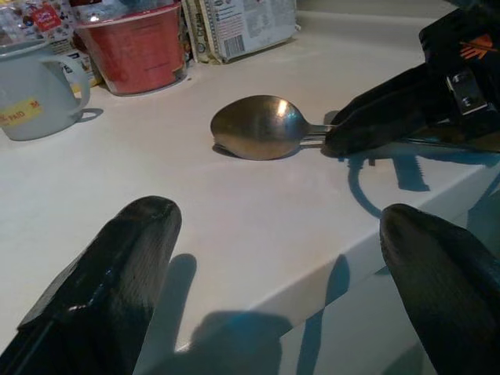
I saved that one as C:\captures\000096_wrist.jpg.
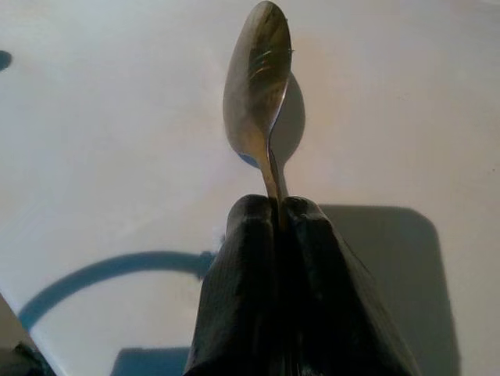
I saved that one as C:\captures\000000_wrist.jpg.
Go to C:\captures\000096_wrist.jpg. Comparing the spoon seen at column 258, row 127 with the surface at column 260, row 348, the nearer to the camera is the surface at column 260, row 348.
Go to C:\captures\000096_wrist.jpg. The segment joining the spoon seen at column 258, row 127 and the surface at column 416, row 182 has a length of 10cm.
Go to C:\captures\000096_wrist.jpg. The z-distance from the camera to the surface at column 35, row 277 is 16cm.
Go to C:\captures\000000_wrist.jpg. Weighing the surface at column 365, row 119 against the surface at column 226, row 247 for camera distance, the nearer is the surface at column 226, row 247.
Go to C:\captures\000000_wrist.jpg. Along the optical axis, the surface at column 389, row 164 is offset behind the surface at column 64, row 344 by 4cm.
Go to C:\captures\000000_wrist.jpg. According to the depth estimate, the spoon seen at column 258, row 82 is 12cm from the camera.
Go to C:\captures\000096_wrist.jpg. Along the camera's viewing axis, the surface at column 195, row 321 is 13cm out.
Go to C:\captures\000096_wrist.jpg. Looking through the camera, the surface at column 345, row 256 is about 15cm away.
